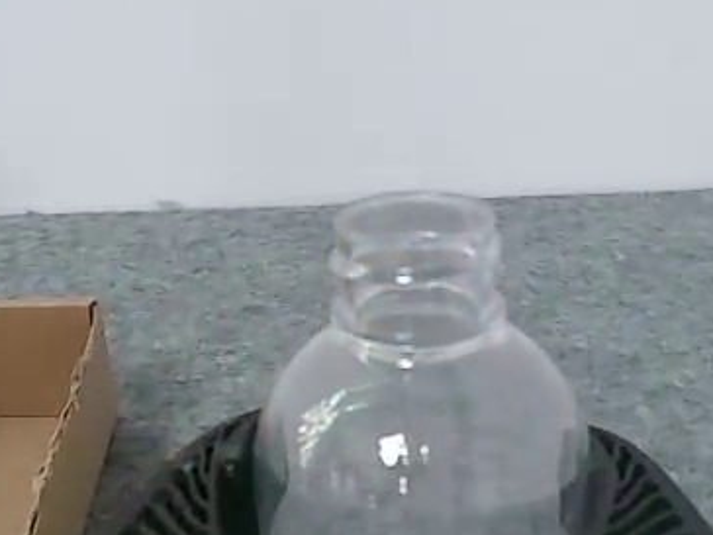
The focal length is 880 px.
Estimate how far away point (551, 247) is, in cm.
48.5
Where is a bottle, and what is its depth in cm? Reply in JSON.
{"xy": [422, 445], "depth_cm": 11.2}
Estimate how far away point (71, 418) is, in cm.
28.9
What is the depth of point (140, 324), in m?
0.412
